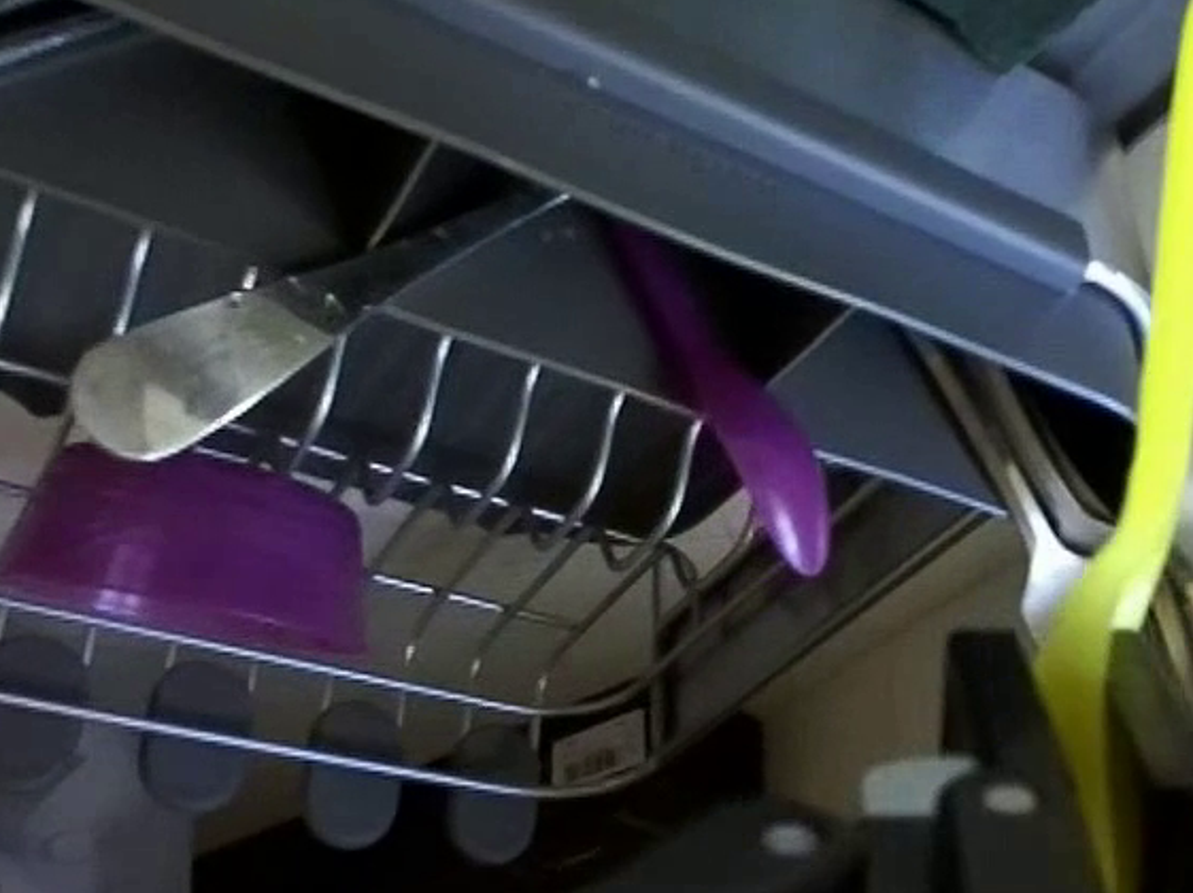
For a 30mm opening, is the magenta cup narrow enough? Reply YES or NO.

NO

how long is the magenta cup actually, not in the image
Give it in millimeters.

about 104mm

Depth-wise, which is further back, the magenta cup or the purple utensil at (x=747, y=419)?

the magenta cup

